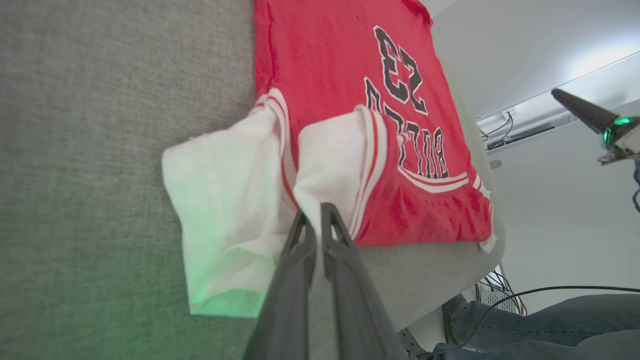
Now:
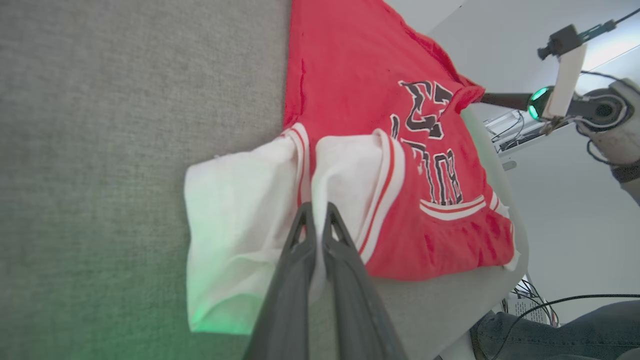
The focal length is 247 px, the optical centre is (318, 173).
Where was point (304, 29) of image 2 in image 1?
out of view
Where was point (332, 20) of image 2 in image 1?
out of view
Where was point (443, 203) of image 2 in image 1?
[428, 176]
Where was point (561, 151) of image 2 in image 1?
[546, 154]
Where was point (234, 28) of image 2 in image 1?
out of view
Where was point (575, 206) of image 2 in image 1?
[553, 208]
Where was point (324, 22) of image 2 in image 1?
out of view
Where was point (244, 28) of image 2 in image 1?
out of view
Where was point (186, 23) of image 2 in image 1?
out of view
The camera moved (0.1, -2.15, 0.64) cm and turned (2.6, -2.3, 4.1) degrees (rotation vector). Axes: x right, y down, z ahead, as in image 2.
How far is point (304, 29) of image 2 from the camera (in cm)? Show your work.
Same point in image 1: out of view, so can't triangulate
Estimated depth ≈ 17.6 cm
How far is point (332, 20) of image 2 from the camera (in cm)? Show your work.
Same point in image 1: out of view, so can't triangulate
Estimated depth ≈ 19.8 cm
